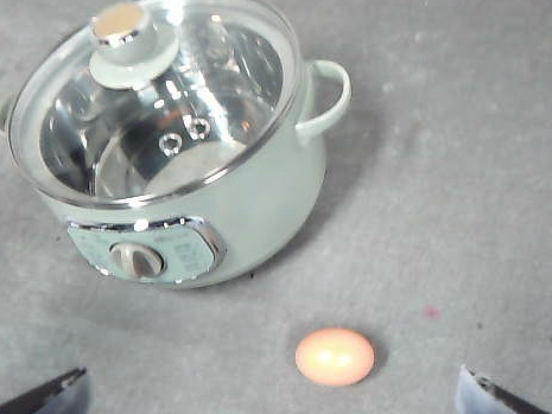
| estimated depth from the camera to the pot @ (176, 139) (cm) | 50 |
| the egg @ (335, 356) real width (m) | 0.06 |
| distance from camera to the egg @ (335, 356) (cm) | 39 |
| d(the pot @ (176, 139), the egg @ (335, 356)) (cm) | 26 |
